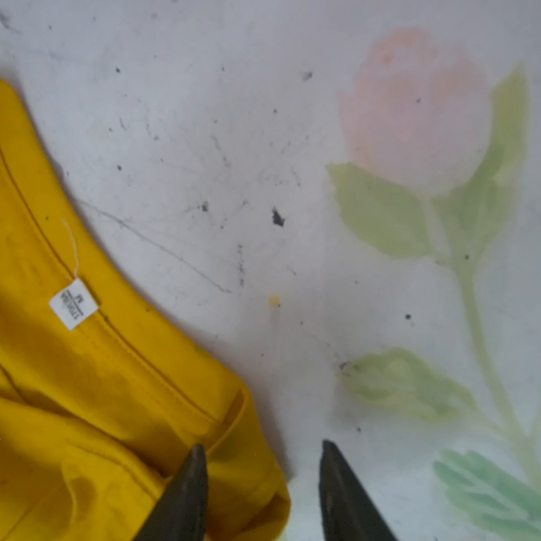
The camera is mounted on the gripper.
The small white neck label width? (in inches) 0.6
What depth would a depth sensor at the camera report for the mustard-yellow t-shirt? (in inches) 4.8
